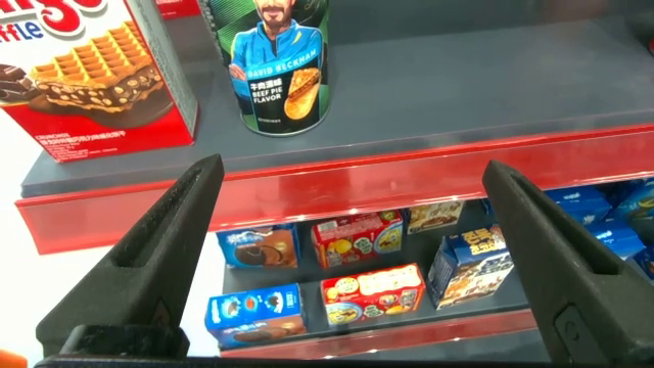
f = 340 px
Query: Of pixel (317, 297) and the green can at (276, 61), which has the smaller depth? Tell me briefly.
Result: The green can at (276, 61) is closer to the camera.
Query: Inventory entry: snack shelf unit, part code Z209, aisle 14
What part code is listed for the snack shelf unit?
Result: The part code listed is Z209.
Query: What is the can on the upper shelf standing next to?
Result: A red waffle box
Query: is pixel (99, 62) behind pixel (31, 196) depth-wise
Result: no
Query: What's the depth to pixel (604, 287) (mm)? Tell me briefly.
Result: About 75mm.
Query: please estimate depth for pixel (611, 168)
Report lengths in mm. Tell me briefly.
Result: The camera is 230mm from pixel (611, 168).
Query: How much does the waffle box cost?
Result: Can't tell from the photo
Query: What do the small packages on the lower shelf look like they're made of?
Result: They look like they're made of thin cardboard or paperboard.
